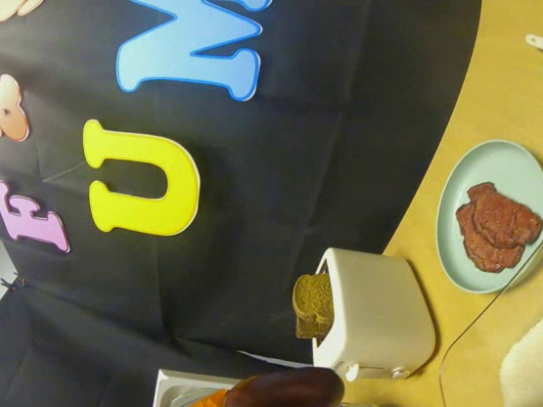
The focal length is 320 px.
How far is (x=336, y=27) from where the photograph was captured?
1.502 ft

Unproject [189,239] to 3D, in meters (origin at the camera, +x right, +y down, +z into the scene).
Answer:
(-0.200, 0.096, 0.743)

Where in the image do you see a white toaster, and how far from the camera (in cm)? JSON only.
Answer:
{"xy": [376, 311], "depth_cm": 38.8}

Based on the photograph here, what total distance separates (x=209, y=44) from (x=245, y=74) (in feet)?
0.313

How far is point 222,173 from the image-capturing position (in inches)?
25.53

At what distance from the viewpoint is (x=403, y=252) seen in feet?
1.965

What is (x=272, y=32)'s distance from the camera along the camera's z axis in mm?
480

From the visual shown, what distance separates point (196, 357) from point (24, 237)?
753mm

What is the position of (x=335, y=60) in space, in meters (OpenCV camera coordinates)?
(0.114, -0.289, 0.492)

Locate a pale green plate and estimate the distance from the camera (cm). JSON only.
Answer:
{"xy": [497, 174], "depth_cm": 34.9}

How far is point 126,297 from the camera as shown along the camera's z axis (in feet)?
2.883

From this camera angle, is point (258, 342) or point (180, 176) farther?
point (258, 342)

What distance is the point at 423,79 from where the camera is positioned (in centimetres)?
47.9

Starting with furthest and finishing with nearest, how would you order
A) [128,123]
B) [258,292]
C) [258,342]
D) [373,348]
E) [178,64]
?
1. [258,342]
2. [258,292]
3. [128,123]
4. [178,64]
5. [373,348]

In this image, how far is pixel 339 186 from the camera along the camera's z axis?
62.7 cm

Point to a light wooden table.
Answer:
[503,107]

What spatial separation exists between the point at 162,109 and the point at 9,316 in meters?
1.012

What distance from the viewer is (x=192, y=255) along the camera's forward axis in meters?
0.765

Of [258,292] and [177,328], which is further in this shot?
[177,328]

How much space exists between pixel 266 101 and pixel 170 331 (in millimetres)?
846
